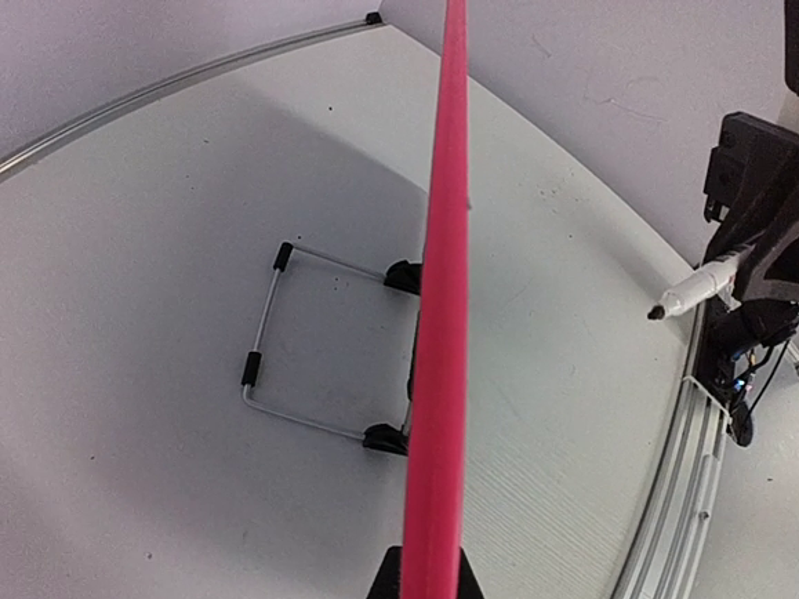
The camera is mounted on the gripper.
Prompt: Seen from the camera, in which direction would pushing the red strip seen at 436,449 sideways never bring it nearer to the white marker seen at 712,276: left or right?
Response: left

Prompt: To check whether a tray fits between them, you run a ruler from the white marker seen at 712,276 toward the red strip seen at 436,449. Which way in the picture does it point, right or left?
Response: left

